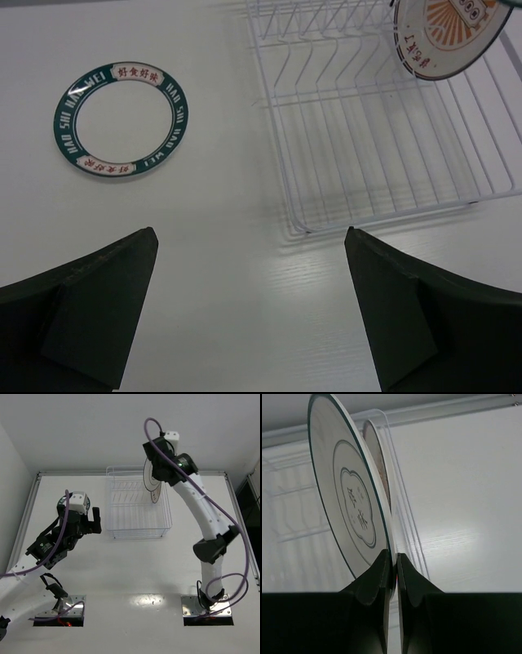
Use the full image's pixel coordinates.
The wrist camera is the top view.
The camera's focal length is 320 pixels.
TCP lateral offset to the dark-rimmed plate near [120, 118] (millimeters) = 192 to the left
the orange sunburst plate near [445, 32] from gripper fingertips (millimeters) = 427
the prongs near [331, 50] left-right relation to gripper = right
lens-to-prongs near [331, 50] distance (millimeters) = 503
